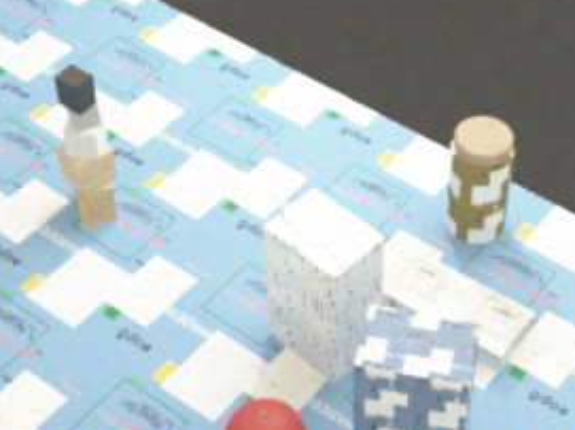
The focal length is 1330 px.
| depth of pixel <368, 382> | 1.11 meters |
| the block at <75, 90> z-depth | 1.31 meters |
| the box at <457, 299> z distance from camera | 1.32 meters |
| camera depth of pixel <221, 303> | 1.36 meters |
